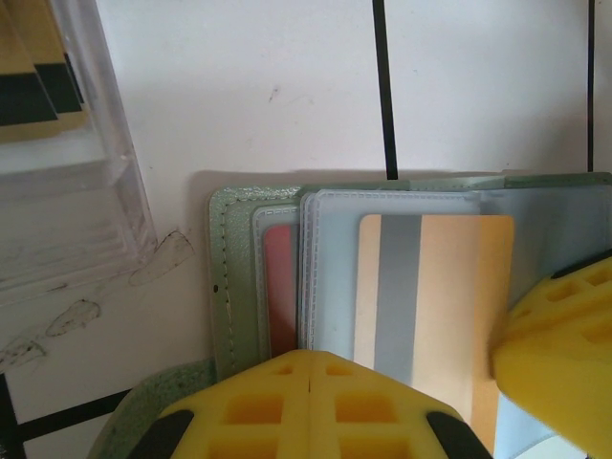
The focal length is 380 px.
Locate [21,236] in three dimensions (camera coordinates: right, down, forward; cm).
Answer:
(-5.4, 0.1, 7.2)

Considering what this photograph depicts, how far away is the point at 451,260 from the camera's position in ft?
0.355

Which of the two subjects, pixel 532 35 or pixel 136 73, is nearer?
pixel 136 73

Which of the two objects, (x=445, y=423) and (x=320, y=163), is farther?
(x=320, y=163)

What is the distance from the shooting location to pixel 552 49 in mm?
134

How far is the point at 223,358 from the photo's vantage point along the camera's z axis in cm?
9.0

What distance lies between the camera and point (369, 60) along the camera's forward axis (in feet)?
0.335

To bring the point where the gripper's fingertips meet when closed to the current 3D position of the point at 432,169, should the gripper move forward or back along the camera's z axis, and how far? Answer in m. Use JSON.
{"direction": "forward", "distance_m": 0.021}

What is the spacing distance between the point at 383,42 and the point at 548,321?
0.094 meters

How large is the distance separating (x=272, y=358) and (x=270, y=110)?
0.199 ft

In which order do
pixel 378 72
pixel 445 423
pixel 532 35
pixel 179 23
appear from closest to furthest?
pixel 445 423, pixel 179 23, pixel 378 72, pixel 532 35

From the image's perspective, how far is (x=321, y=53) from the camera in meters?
0.096

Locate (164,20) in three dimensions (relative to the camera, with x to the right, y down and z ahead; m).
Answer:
(-0.030, -0.045, 0.080)

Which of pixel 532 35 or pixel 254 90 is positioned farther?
pixel 532 35

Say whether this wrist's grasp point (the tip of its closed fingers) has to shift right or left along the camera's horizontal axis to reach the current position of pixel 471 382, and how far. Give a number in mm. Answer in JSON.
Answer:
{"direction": "right", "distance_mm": 51}

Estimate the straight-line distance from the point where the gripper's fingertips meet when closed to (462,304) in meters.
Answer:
0.051

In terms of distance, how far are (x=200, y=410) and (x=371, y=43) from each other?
0.317ft

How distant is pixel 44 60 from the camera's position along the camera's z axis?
0.069 meters

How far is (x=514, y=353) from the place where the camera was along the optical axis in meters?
0.109

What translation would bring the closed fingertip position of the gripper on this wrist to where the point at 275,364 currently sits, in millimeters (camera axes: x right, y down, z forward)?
(-8, -5, -12)

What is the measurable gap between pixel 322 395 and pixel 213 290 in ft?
0.115

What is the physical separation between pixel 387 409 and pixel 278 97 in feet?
0.239

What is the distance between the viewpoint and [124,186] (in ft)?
0.260

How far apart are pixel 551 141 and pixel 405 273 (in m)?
0.087

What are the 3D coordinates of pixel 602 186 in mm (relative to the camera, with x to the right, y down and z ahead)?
(117, -18, 147)

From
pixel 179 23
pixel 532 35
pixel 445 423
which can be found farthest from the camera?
pixel 532 35

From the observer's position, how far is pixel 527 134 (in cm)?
13.3
